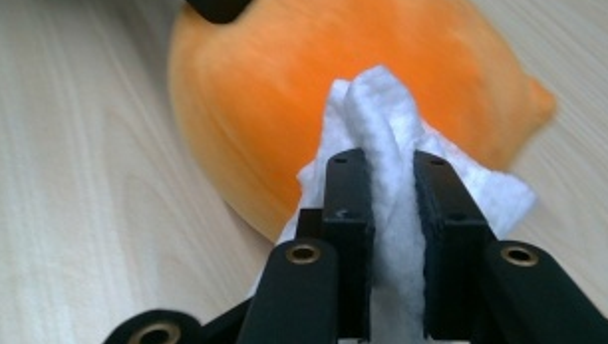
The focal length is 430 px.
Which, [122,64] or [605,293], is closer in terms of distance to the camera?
[605,293]

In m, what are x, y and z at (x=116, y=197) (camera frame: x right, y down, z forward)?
(-0.078, 0.011, 0.189)

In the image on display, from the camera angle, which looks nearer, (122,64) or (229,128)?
(229,128)

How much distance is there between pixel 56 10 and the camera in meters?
0.252

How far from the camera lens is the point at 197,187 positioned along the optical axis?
0.194m

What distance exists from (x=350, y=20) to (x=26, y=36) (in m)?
0.201

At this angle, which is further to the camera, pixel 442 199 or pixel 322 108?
pixel 322 108

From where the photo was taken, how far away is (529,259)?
6.5 centimetres

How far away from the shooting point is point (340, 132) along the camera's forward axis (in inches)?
4.06

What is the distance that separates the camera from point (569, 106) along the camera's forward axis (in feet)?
0.805

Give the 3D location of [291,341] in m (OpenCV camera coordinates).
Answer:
(-0.001, 0.020, 0.052)

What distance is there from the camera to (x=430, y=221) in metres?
0.076

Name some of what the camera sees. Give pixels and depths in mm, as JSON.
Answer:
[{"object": "white wipe", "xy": [388, 126], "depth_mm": 97}]

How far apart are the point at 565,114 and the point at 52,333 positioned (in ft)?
0.884

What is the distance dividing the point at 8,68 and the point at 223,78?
16.9cm

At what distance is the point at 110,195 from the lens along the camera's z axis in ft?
0.620

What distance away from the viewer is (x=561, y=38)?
0.285 metres

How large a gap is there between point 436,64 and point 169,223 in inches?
4.92
